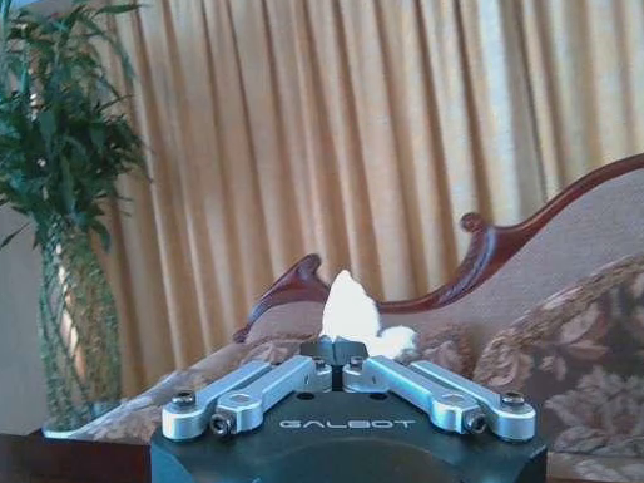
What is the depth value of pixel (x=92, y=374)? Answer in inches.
about 85.0 inches

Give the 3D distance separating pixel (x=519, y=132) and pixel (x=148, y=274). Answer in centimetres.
about 197.6 centimetres

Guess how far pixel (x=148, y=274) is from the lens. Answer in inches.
about 105.1 inches

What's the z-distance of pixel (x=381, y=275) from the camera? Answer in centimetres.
about 224.8 centimetres

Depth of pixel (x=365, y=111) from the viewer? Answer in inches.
about 85.5 inches

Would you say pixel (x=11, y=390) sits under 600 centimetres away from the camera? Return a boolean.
true

